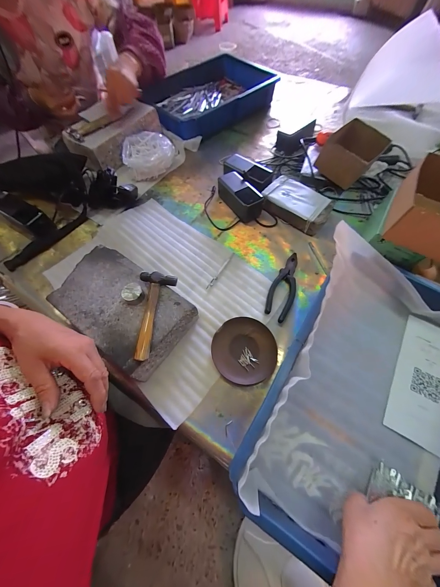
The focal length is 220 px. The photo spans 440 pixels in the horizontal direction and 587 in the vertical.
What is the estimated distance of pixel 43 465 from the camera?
210 millimetres

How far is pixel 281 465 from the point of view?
323mm

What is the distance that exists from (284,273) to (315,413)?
0.260 metres

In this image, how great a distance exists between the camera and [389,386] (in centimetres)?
37.0

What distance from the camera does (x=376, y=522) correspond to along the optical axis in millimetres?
245

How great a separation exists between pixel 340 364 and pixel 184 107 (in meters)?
0.956

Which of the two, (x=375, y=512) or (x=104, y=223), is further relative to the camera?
(x=104, y=223)

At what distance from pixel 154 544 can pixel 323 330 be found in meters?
0.891

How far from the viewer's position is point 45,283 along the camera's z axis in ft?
1.602

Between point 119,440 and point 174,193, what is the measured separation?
2.003 ft

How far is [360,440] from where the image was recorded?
33.6cm

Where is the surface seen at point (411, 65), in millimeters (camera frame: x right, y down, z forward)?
(515, -614, 591)

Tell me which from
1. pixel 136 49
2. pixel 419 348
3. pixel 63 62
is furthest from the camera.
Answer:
pixel 63 62

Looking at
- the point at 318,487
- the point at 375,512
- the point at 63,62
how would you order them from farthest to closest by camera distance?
1. the point at 63,62
2. the point at 318,487
3. the point at 375,512

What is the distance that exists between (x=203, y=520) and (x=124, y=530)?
0.871 ft

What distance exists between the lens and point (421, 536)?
0.244 meters

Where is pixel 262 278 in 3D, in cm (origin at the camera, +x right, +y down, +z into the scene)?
(9.1, -3.1, 47.3)

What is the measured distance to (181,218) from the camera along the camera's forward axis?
1.851 feet

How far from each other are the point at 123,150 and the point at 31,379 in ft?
2.064

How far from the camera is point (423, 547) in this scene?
0.238 meters

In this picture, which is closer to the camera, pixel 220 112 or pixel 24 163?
pixel 24 163

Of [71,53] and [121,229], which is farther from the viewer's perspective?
[71,53]

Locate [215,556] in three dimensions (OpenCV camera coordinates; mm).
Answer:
(-15, 820, 684)
